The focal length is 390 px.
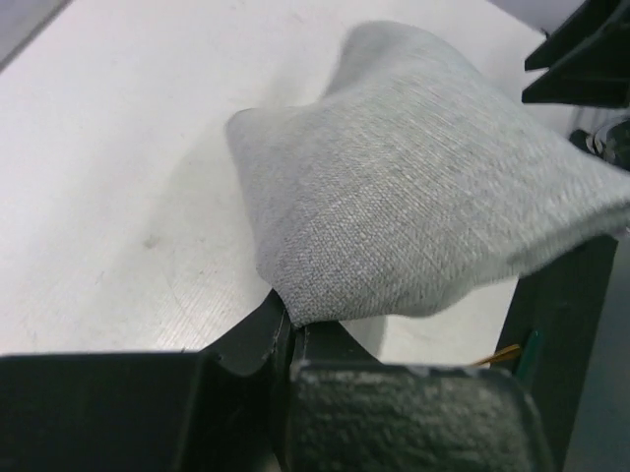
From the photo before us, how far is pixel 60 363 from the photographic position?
3.3 cm

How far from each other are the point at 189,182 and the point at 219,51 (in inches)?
7.47

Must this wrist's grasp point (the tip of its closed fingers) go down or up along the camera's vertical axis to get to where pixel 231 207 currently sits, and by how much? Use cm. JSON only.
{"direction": "up", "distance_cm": 5.6}

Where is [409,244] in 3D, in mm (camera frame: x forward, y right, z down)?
(109, 27, 1)

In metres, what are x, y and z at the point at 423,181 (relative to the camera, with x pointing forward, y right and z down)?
(0.117, 0.034, -0.018)

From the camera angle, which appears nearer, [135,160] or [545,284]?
[135,160]

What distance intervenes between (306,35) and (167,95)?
0.214m

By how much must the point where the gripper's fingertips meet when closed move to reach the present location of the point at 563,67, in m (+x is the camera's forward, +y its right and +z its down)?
(0.174, 0.217, -0.164)

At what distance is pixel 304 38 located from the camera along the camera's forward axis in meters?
0.543

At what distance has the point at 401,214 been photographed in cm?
11.2

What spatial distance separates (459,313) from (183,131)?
0.417 metres

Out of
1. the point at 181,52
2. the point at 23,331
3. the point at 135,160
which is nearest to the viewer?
the point at 23,331

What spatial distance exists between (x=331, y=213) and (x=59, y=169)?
0.438 m

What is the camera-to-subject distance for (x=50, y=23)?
47.4 centimetres

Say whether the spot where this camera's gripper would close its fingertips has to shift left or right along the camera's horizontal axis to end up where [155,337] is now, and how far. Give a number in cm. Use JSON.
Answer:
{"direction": "left", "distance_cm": 16.5}

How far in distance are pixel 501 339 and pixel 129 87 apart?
0.571 m

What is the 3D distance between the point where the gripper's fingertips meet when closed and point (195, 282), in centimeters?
31.6

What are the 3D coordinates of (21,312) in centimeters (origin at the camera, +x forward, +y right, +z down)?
(39.3, -30.0, 7.4)

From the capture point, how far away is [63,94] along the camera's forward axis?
45.4 cm

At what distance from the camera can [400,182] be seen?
0.384 ft

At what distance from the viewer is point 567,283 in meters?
0.544

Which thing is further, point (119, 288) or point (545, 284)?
point (545, 284)

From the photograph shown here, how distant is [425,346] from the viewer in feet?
1.569

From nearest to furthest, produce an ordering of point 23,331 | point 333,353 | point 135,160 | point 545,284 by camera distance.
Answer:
point 333,353 < point 23,331 < point 135,160 < point 545,284

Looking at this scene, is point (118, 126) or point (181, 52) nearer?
point (118, 126)

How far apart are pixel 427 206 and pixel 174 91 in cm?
46.0

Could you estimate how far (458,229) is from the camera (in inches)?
4.35
